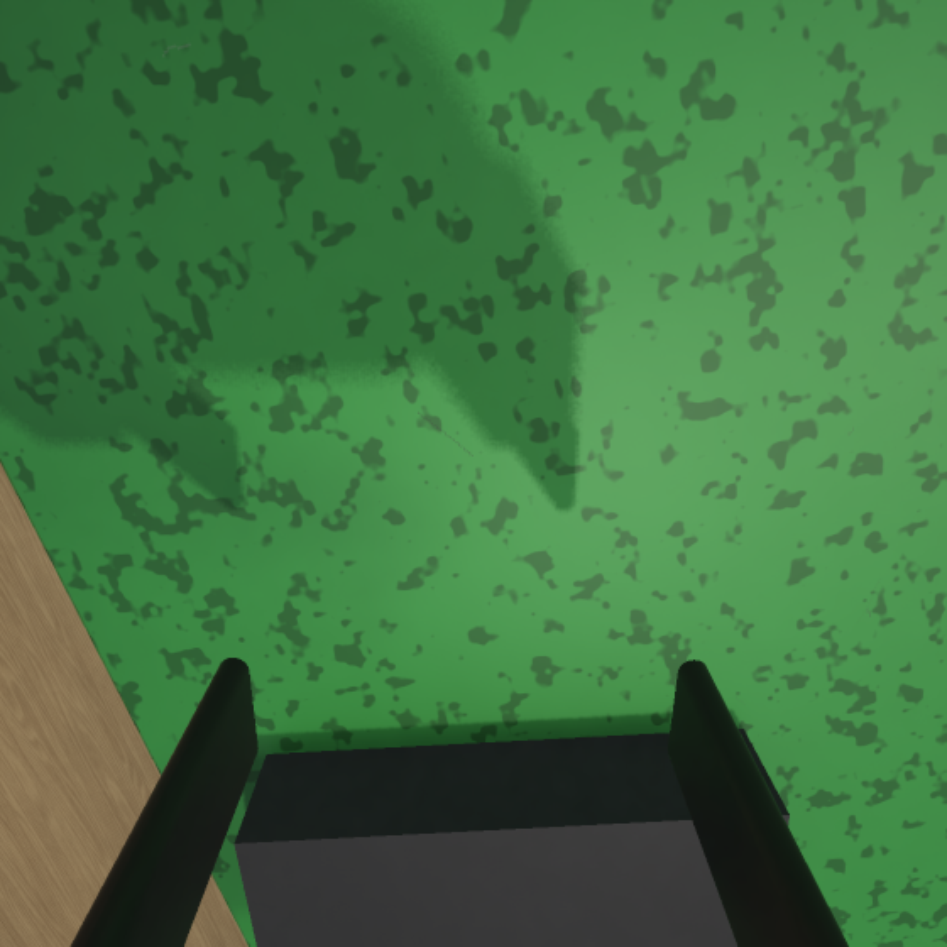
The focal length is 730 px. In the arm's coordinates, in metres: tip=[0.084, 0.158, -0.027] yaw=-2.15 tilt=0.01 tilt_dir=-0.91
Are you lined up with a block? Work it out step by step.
Block: at (481, 848)
Going straight down, the gripper lands at: (464, 541)
Gap right in the image ≈ 0.003 m
Gap up in the image ≈ -0.060 m
Image right, in the arm's axes = (cos(yaw), sin(yaw)) = (cos(-2.15), sin(-2.15)) = (-0.547, -0.837)
Image up, in the arm's axes = (-sin(yaw), cos(yaw)) = (0.837, -0.547)
Move = gap right × image right + gap up × image up = 0.003 × (-0.547, -0.837) + (-0.060) × (0.837, -0.547) = (-0.052, 0.030) m
Target = tip + move = (0.084, 0.158) + (-0.052, 0.030) = (0.032, 0.188) m
Length of the move = √((-0.052)² + 0.030²) = 0.060 m
Lined up (within 0.02 m)? 0.060 ≥ 0.02, so no
